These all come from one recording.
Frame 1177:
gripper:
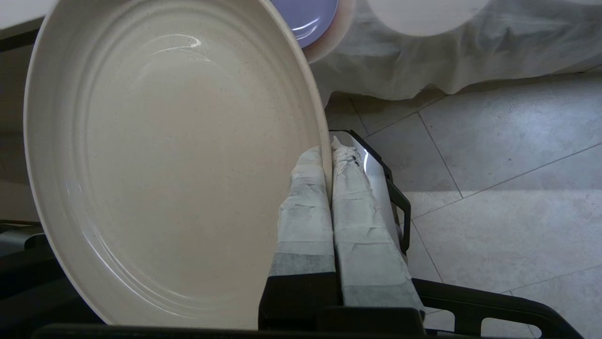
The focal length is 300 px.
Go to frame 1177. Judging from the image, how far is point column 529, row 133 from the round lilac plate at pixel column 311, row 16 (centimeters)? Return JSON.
{"result_cm": 76.5}
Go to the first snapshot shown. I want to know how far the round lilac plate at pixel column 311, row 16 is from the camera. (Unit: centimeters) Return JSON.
{"result_cm": 62.6}
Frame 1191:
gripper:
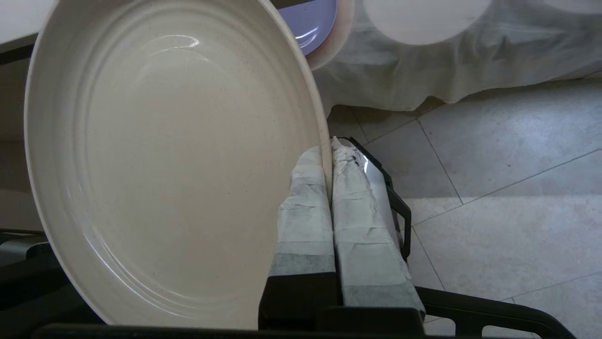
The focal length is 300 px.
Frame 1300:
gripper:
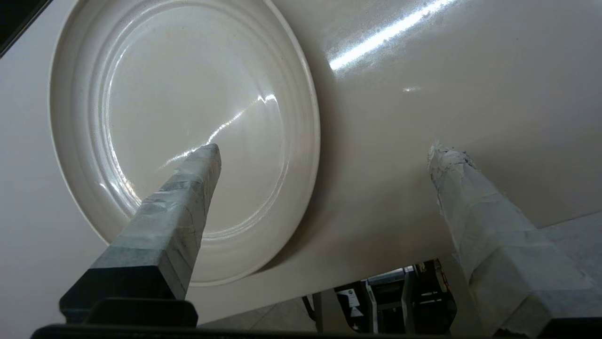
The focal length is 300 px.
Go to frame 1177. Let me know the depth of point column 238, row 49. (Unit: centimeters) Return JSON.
{"result_cm": 15.2}
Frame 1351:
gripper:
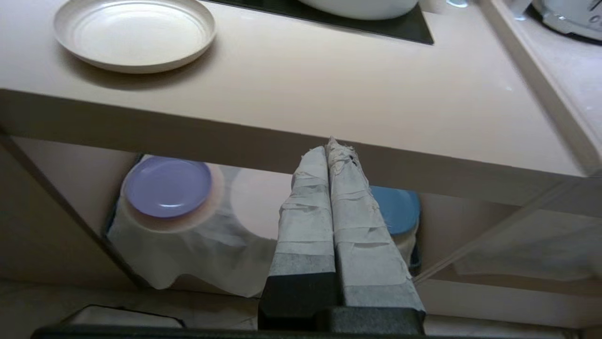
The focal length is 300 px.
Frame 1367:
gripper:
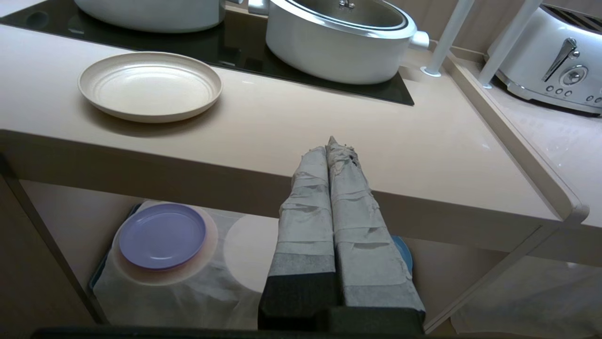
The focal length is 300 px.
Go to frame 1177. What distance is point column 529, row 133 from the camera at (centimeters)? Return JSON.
{"result_cm": 92.1}
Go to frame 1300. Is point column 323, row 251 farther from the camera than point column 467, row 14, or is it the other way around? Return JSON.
{"result": "point column 323, row 251"}
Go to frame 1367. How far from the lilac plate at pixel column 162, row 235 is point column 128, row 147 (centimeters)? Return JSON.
{"result_cm": 44.1}
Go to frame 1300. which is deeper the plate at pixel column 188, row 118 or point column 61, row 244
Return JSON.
{"result": "point column 61, row 244"}
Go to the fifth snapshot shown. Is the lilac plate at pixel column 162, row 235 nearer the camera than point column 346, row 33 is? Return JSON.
{"result": false}
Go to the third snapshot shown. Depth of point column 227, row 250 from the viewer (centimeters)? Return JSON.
{"result_cm": 21.4}
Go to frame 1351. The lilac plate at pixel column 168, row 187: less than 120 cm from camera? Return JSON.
{"result": true}
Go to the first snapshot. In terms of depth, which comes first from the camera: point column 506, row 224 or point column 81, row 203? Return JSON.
{"result": "point column 81, row 203"}
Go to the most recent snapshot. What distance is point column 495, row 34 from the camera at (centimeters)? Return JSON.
{"result_cm": 90.5}
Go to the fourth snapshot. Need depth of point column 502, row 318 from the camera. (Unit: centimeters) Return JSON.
{"result_cm": 111.0}
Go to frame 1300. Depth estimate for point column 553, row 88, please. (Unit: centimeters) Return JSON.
{"result_cm": 13.8}
